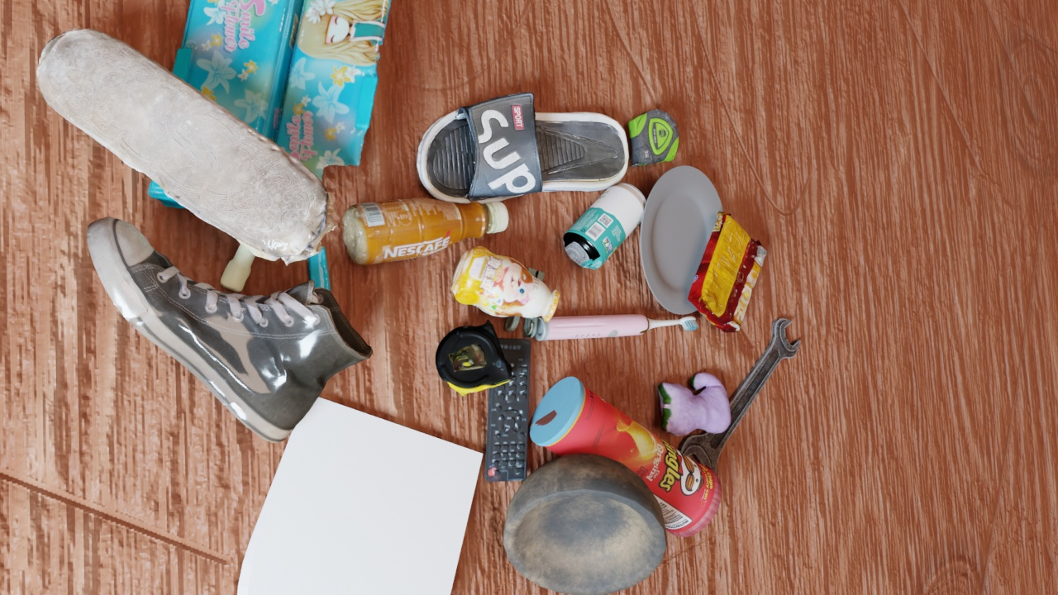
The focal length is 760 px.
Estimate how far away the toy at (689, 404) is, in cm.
91.3
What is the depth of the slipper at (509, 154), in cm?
82.4
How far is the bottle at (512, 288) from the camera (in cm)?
78.2
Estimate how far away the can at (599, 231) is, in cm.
86.1
